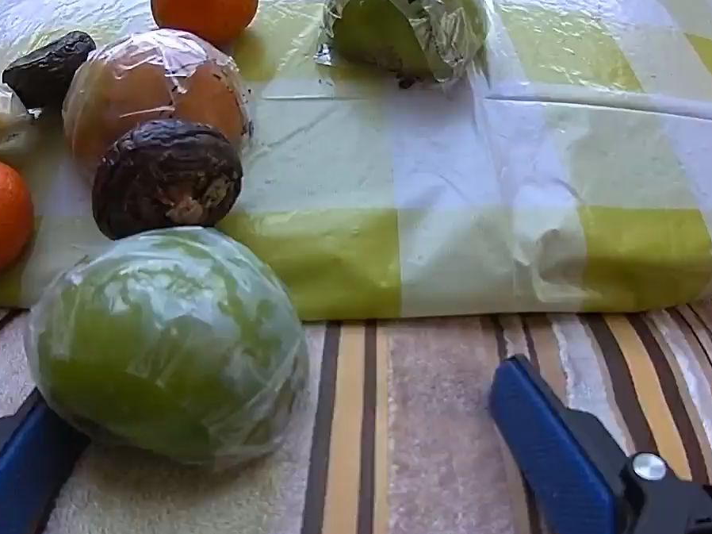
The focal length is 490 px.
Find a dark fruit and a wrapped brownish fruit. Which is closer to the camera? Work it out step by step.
Dark fruit: pixel (166, 177), depth ≈ 11.2 cm
Wrapped brownish fruit: pixel (155, 94), depth ≈ 13.2 cm
Compare the depths: 11.2 < 13.2
Answer: dark fruit
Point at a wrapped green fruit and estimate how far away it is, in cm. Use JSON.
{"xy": [170, 343], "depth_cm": 7.9}
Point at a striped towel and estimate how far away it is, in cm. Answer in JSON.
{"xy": [412, 502], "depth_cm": 8.2}
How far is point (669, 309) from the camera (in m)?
0.129
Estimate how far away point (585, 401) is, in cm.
10.0
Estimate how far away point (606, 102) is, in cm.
15.3
